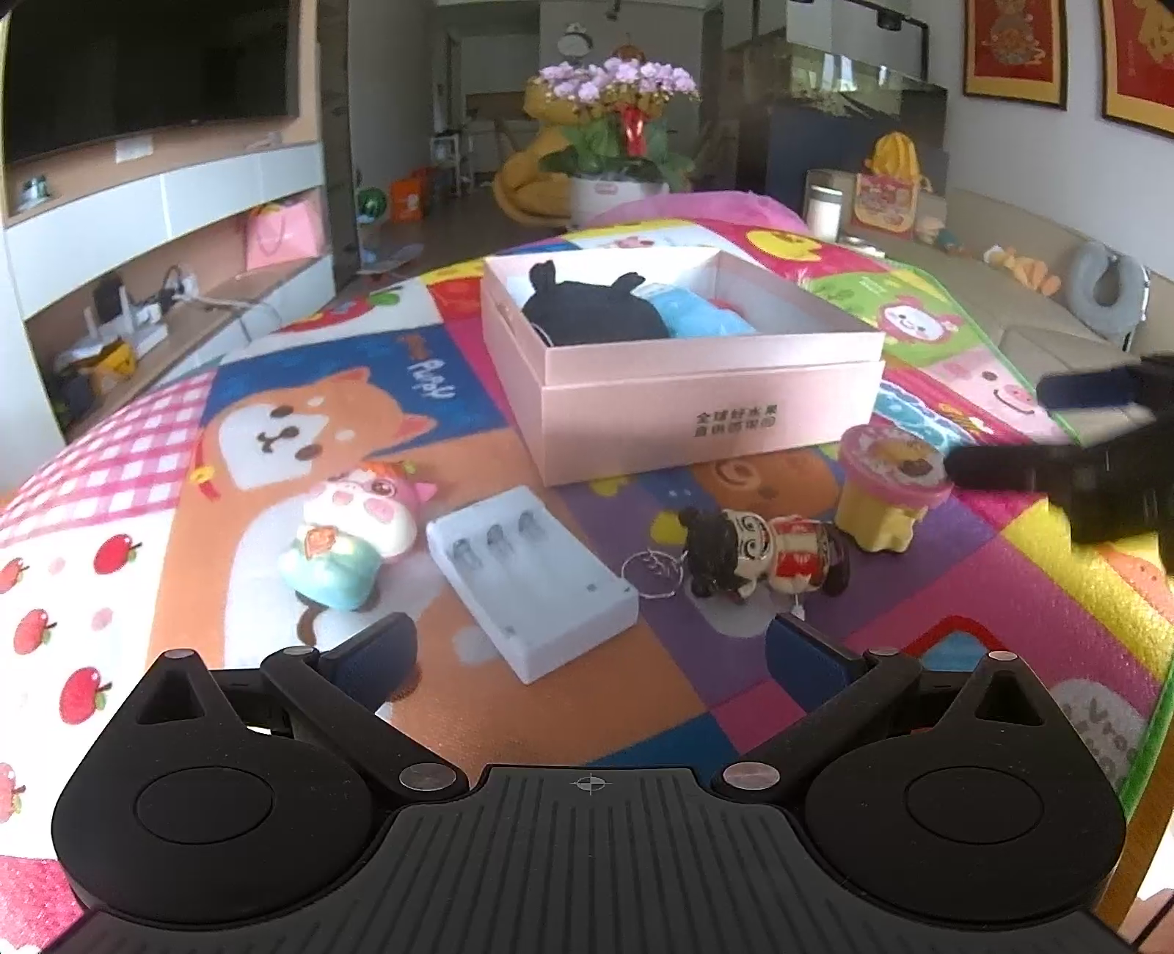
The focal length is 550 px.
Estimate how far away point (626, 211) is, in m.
0.898
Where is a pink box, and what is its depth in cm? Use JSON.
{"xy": [617, 409], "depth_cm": 23.9}
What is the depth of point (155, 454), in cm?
26.6
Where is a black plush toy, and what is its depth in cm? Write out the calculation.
Position in the image: (572, 312)
Edges: (526, 303), (649, 303)
Span in the image = 649 - 526 = 123 px
Real span ≈ 6.9 cm
Depth = focal length × real span / span in the image = 550 × 6.9 / 123 = 30.9 cm
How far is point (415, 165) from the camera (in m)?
4.180
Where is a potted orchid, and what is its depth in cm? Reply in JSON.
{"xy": [617, 157], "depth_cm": 116.4}
